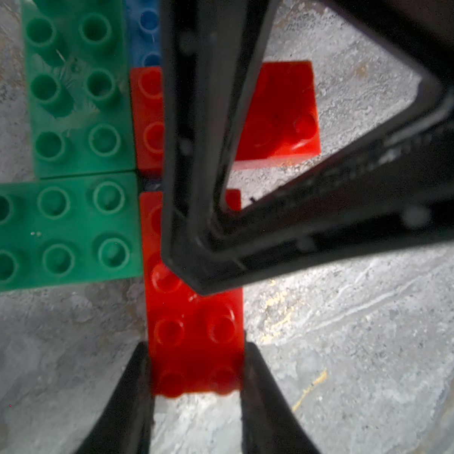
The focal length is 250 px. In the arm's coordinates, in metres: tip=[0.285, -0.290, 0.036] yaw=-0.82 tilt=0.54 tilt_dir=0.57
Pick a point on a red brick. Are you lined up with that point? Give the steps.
Red brick: pixel (196, 323)
Spot straight below the gripper: (193, 332)
Offset right in the image ≈ -0.002 m
Offset up in the image ≈ 0.017 m
Image right, in the arm's axes = (cos(yaw), sin(yaw)) = (cos(-0.82), sin(-0.82)) = (0.682, -0.731)
Image up, in the arm's axes = (-sin(yaw), cos(yaw)) = (0.731, 0.682)
Move = offset right × image right + offset up × image up = -0.002 × (0.682, -0.731) + 0.017 × (0.731, 0.682) = (0.011, 0.013) m
Target = tip + move = (0.285, -0.290) + (0.011, 0.013) = (0.296, -0.277) m
Length of the move = √(0.011² + 0.013²) = 0.017 m
Lined up (within 0.02 m)? 0.017 < 0.02, so yes
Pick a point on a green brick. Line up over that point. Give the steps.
Green brick: pixel (82, 86)
Spot straight below the gripper: (193, 332)
Offset right in the image ≈ -0.040 m
Offset up in the image ≈ 0.089 m
Image right, in the arm's axes = (cos(yaw), sin(yaw)) = (cos(-0.82), sin(-0.82)) = (0.682, -0.731)
Image up, in the arm's axes = (-sin(yaw), cos(yaw)) = (0.731, 0.682)
Move = offset right × image right + offset up × image up = -0.040 × (0.682, -0.731) + 0.089 × (0.731, 0.682) = (0.038, 0.090) m
Target = tip + move = (0.285, -0.290) + (0.038, 0.090) = (0.323, -0.200) m
Length of the move = √(0.038² + 0.090²) = 0.098 m
Lined up to begin with (within 0.02 m)? 0.098 ≥ 0.02, so no
